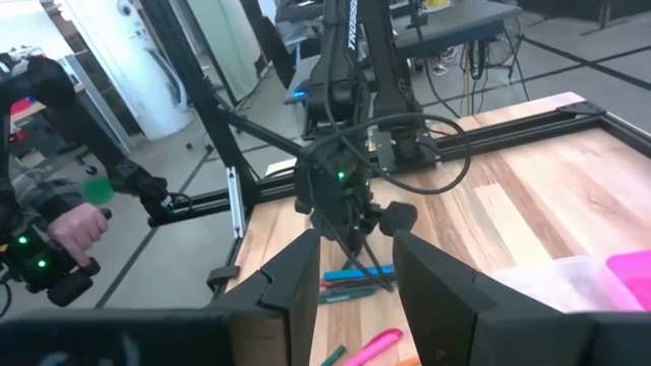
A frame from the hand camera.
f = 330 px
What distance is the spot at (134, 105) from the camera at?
413.2 cm
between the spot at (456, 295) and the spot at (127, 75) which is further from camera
The spot at (127, 75)
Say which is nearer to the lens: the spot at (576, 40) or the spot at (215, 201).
The spot at (215, 201)
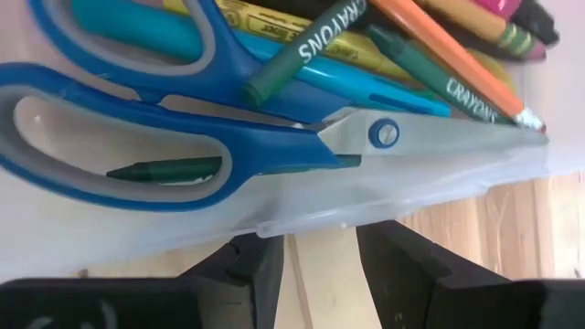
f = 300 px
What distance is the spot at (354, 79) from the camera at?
9.1 cm
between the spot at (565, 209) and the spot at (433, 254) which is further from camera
The spot at (565, 209)
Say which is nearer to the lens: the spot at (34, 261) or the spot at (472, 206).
The spot at (34, 261)
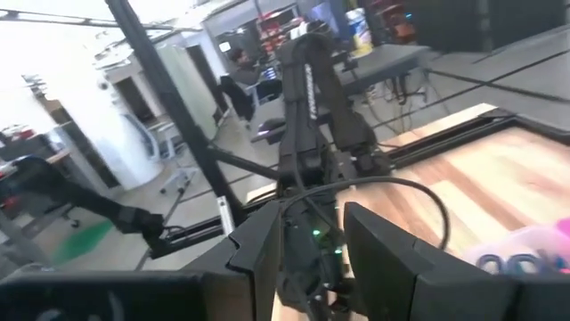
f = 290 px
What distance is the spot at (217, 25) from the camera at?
476.7 cm
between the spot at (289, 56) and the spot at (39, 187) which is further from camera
The spot at (39, 187)
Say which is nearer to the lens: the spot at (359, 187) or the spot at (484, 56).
The spot at (359, 187)
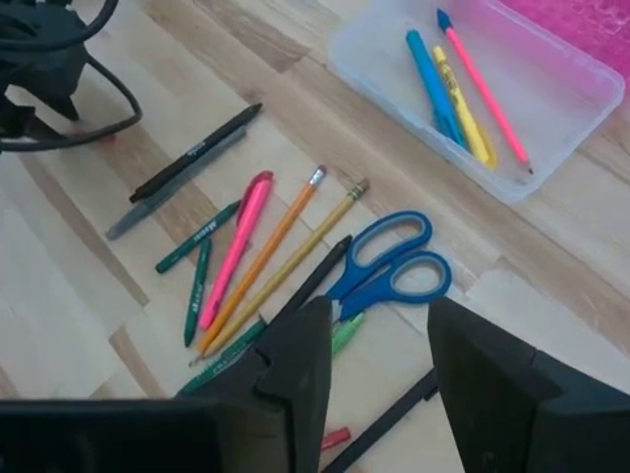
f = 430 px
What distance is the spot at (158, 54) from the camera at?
44.7 cm
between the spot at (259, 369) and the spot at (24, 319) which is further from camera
The spot at (24, 319)
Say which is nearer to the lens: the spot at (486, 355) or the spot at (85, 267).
The spot at (486, 355)
